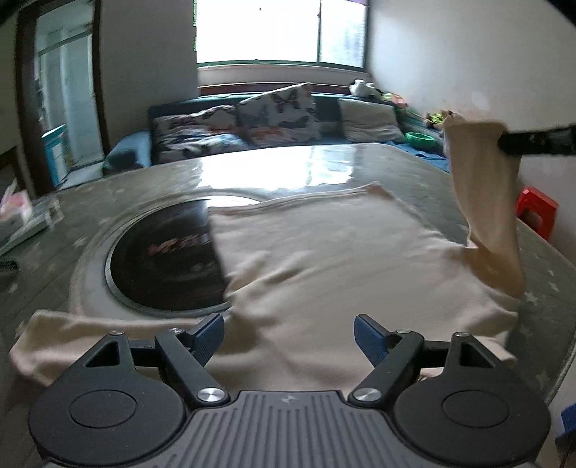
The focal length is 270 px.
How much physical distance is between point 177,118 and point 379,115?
1.694 m

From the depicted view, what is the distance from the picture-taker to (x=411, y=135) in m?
2.043

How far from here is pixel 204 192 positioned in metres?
0.413

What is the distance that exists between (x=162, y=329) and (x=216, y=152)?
1.592m

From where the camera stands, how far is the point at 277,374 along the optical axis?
171 mm

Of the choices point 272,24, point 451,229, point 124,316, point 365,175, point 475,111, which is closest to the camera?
point 124,316

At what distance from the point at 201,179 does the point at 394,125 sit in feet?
7.473

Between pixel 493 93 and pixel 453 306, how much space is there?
231.6 cm

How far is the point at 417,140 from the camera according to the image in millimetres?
1915

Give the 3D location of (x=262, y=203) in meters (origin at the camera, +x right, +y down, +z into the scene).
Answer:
(-0.038, -0.070, 0.372)

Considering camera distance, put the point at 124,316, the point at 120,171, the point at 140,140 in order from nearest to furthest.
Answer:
the point at 124,316
the point at 120,171
the point at 140,140

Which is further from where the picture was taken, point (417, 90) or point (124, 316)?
point (417, 90)

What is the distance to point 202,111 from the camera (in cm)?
165.8

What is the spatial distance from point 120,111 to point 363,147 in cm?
189.4

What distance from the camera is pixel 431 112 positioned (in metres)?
2.087

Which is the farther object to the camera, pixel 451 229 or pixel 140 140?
pixel 140 140

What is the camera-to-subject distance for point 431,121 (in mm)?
1988

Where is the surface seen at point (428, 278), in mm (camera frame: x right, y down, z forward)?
(148, 26, 258)

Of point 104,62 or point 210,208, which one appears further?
point 104,62

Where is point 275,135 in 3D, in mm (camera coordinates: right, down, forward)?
(-108, -874, 1858)

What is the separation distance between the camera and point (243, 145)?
1689 mm

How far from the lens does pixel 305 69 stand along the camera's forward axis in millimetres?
2388

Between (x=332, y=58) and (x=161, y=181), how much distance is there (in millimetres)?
3062
